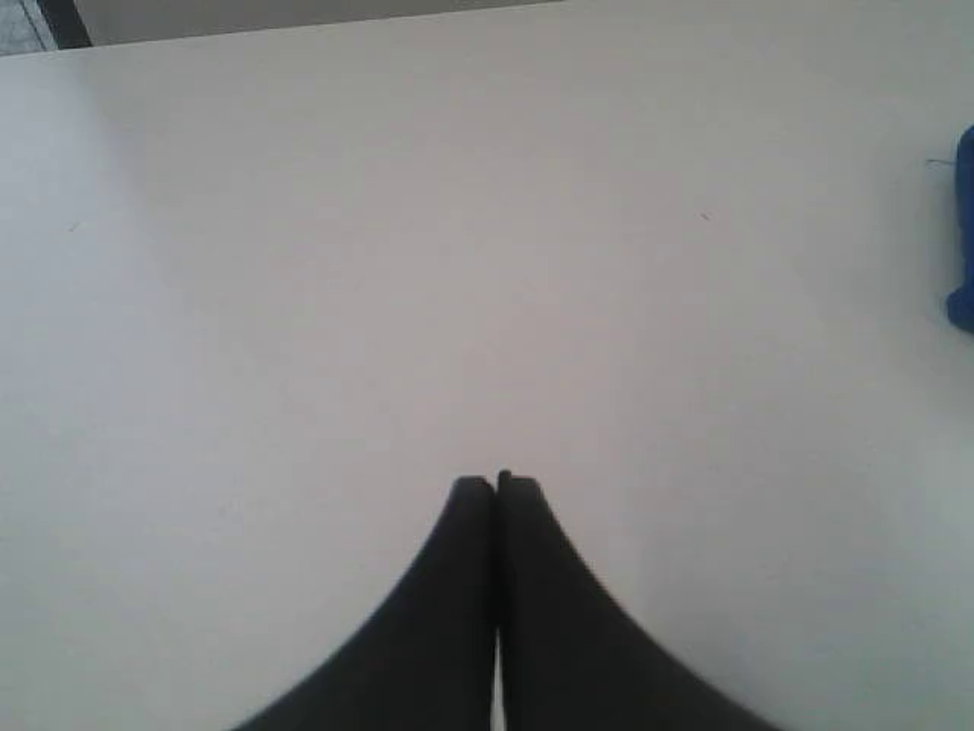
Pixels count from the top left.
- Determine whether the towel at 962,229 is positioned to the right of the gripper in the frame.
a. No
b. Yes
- b.
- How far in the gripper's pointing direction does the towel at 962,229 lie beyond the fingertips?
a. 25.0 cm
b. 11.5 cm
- a.
